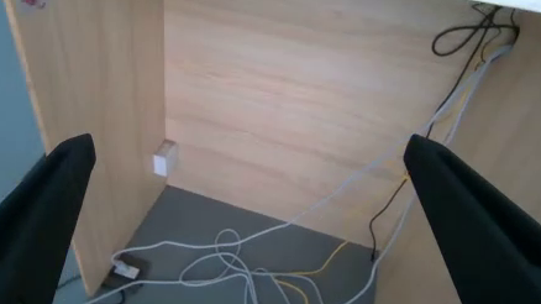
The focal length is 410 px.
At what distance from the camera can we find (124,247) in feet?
3.903

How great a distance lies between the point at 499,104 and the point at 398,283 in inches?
19.24

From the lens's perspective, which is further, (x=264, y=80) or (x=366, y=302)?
(x=366, y=302)

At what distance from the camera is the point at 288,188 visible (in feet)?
4.166

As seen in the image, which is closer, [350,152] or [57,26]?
[57,26]

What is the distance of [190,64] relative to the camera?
1.073 m

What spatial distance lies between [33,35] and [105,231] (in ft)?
1.949

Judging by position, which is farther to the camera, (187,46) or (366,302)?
(366,302)

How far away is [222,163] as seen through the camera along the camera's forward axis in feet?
4.165

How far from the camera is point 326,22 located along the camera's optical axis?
0.930 meters

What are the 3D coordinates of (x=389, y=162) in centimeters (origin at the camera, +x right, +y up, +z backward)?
(31.1, -2.7, -112.3)

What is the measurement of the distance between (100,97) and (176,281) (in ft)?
1.958

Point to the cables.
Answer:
[248,286]

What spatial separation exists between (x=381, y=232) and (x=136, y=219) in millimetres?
740

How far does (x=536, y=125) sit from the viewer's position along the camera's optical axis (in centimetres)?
66.5

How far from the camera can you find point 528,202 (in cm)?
63.0

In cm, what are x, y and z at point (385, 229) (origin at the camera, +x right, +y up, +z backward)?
(33.6, -22.6, -124.5)

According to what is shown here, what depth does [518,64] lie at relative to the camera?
2.561 ft
